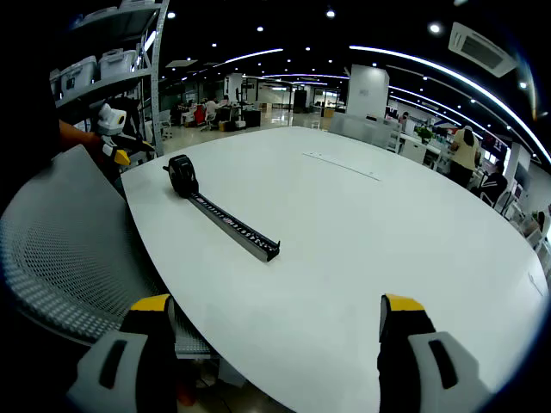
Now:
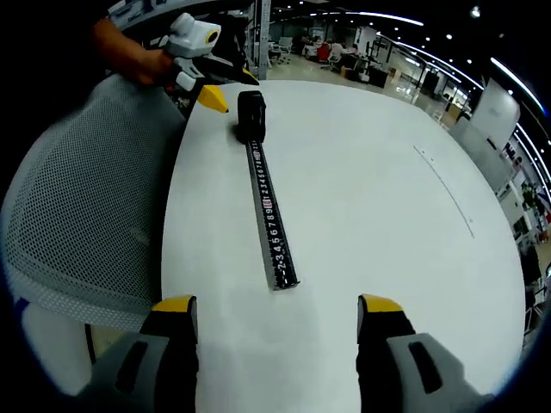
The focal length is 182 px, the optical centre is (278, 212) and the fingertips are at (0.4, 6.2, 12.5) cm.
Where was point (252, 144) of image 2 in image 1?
[192, 195]
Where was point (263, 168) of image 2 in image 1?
[210, 205]
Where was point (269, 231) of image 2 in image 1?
[241, 232]
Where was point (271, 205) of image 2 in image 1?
[231, 220]
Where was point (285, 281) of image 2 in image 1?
[270, 250]
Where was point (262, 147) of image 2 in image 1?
[201, 194]
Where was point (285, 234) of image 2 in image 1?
[251, 228]
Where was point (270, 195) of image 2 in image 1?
[227, 216]
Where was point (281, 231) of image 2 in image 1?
[248, 228]
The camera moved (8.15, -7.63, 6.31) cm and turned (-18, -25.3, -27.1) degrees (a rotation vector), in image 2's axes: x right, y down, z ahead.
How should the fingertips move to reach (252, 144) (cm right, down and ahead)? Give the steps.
In image 1: (192, 195)
Lens distortion: too large to triangulate
Depth by eye ≈ 29.2 cm
Right of the camera ≈ -4.4 cm
Down from the camera ≈ -11.7 cm
From the fingertips = (right, down, depth) - fingertips = (-4.4, -11.7, 29.2) - (0.4, 6.2, 12.5) = (-4.8, -17.9, 16.7) cm
If I closed now, would that point be between the fingertips? no
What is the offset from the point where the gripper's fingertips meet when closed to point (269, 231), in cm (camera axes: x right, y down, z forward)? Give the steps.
In image 1: (241, 232)
Lens distortion: small
Without the rotation = (241, 232) rotated by (18, 25.3, 27.1) degrees = (329, 175)
Disparity in x = 329 - 269 = 60 px
Pixels from centre = 329 - 278 = 51 px
Depth = (focal length × move right - pixels from centre × move ahead) / disparity = (182 × 8.15 - 51 × 6.31) / 60 = (1483.3 - 321.81) / 60 = 1161.49 / 60 = 19.4 cm
Right of the camera = (x - centre x) × depth / focal length = (269 - 278) × 19.4 / 182 = -1.0 cm
Down from the camera = (y - centre y) × depth / focal length = (231 - 212) × 19.4 / 182 = 2.0 cm
From the fingertips = (right, down, depth) - fingertips = (-1.0, 2.0, 19.4) - (0.4, 6.2, 12.5) = (-1.4, -4.2, 6.9) cm
If I closed now, would that point be between the fingertips? no
